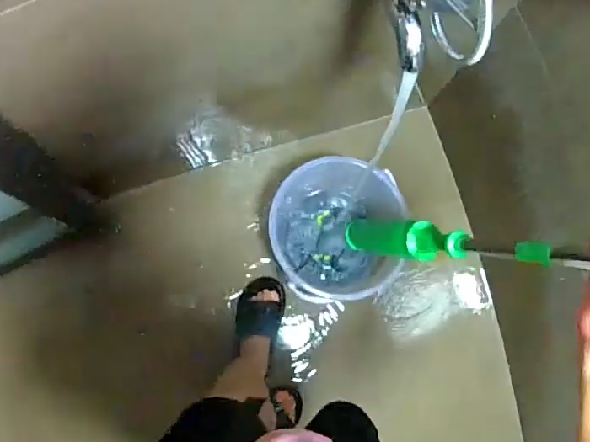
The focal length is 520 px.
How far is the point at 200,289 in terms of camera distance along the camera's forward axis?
1251 mm

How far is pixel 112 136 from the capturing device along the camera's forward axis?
37.98 inches

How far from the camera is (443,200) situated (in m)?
1.467

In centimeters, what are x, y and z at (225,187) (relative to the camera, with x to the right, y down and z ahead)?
(-17.9, -8.7, 133.7)

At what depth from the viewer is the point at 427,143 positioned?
1443mm

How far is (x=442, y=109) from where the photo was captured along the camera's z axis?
4.469 feet

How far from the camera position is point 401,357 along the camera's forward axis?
4.373 ft

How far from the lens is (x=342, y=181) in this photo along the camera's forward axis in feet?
4.099

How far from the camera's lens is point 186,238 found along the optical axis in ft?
4.324

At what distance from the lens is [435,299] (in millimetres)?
1366
